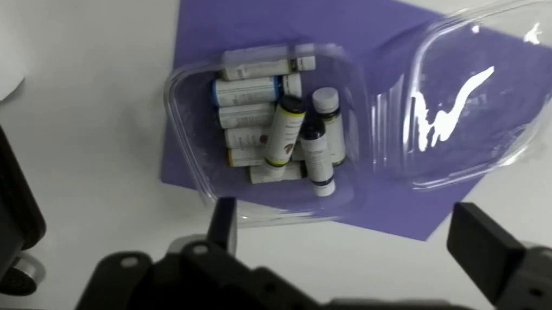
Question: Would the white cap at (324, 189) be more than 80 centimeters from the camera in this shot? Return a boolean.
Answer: false

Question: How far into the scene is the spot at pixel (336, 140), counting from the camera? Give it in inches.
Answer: The spot at pixel (336, 140) sits about 14.5 inches away.

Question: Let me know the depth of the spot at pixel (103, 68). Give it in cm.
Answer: 35.8 centimeters.

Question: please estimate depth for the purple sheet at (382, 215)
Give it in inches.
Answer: Around 18.5 inches.

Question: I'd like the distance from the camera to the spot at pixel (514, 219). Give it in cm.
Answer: Estimated at 46.3 centimeters.

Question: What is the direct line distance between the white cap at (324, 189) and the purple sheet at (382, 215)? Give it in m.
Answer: roughly 0.122 meters

